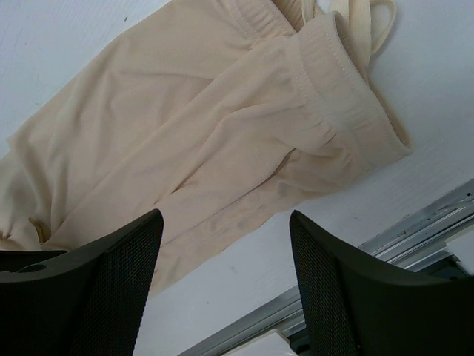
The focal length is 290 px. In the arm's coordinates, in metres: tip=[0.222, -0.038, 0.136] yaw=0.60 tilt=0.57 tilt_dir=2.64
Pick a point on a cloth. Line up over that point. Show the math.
Cloth: at (185, 119)
Where the gripper would land: (265, 155)
Error right in the picture ≈ -0.078 m
Error up in the picture ≈ 0.023 m
Picture right, in the arm's axes = (cos(yaw), sin(yaw)) = (cos(0.60), sin(0.60)) = (0.825, 0.565)
Picture up, in the arm's axes = (-sin(yaw), cos(yaw)) = (-0.565, 0.825)
Move = error right × picture right + error up × picture up = -0.078 × (0.825, 0.565) + 0.023 × (-0.565, 0.825) = (-0.077, -0.025) m
Goal = tip + move = (0.222, -0.038) + (-0.077, -0.025) = (0.145, -0.063) m
Distance to move = √((-0.077)² + (-0.025)²) = 0.081 m
Lined up before moving (within 0.02 m)? 0.081 ≥ 0.02, so no
